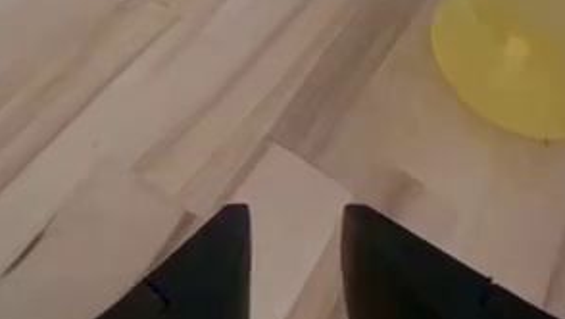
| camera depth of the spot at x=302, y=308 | 24 cm |
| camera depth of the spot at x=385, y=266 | 8 cm |
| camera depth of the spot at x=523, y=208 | 30 cm |
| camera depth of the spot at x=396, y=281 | 8 cm |
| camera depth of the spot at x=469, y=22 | 29 cm |
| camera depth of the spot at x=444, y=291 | 7 cm |
